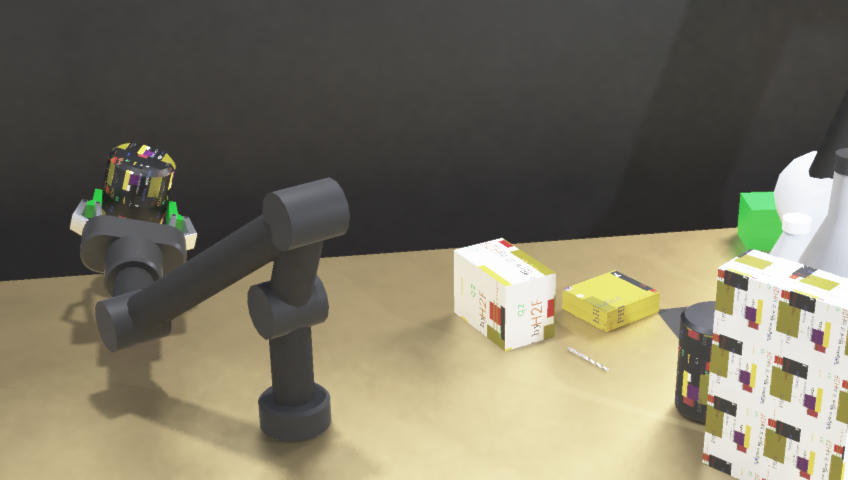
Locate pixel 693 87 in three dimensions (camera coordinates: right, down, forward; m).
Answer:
(0.398, -0.225, 1.949)

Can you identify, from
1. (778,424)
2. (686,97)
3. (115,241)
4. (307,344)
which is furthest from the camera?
(686,97)

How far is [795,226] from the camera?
4.691ft

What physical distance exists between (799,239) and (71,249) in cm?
103.9

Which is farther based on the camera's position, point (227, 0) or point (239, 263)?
point (227, 0)

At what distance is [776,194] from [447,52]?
1.739ft

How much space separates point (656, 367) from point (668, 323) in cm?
10.9

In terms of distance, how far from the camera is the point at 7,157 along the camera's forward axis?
1849mm

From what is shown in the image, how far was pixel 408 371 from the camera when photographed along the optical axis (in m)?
1.480

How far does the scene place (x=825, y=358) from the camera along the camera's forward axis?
116.5cm

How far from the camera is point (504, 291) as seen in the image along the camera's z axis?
4.883 ft

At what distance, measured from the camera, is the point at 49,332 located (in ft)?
5.187

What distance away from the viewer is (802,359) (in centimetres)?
118.3

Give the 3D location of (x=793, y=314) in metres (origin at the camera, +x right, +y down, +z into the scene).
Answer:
(0.329, 0.066, 1.174)

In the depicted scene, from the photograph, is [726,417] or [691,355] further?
[691,355]

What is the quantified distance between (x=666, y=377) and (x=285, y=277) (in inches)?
18.02

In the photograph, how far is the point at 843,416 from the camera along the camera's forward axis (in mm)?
1171
